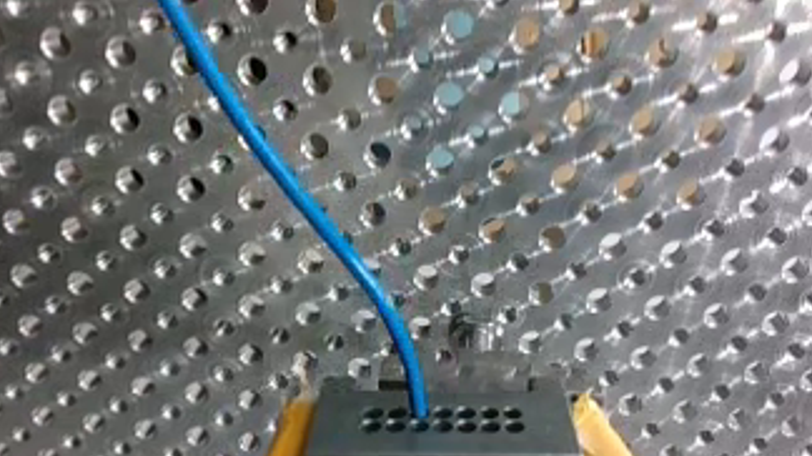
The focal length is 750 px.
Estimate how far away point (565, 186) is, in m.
0.243
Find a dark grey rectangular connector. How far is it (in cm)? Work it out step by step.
Position in the image: (492, 447)
Opposite edges: (309, 438), (577, 442)
Apparent size = sqrt((577 - 309)^2 + (442 - 438)^2) = 268 px
Real size: about 4.4 cm
Depth = focal length * real size / apparent size = 750 * 4.4 / 268 = 12.3 cm
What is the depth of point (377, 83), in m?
0.232
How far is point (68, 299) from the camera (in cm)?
27.1
